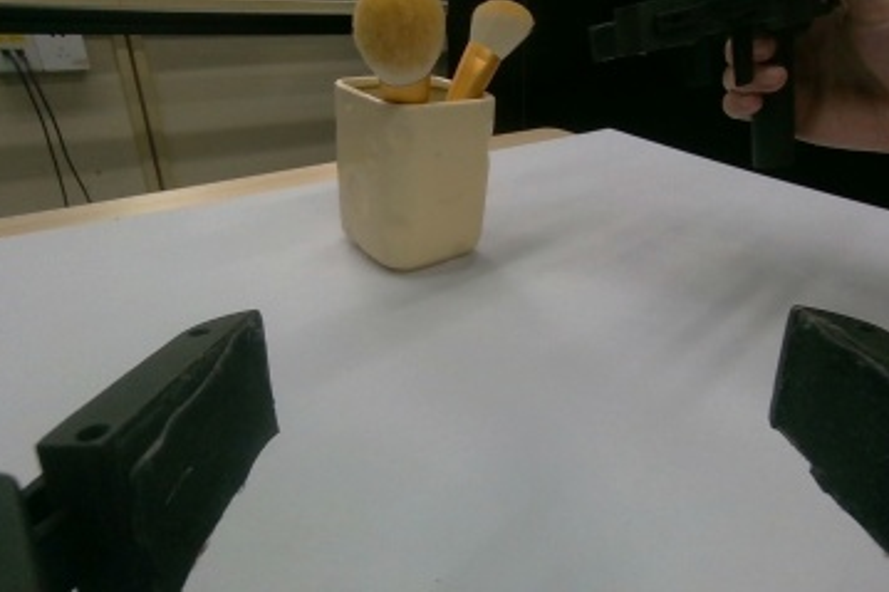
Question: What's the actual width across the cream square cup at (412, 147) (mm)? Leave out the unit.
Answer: 97

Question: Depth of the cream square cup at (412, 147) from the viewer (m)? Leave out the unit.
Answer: 0.307

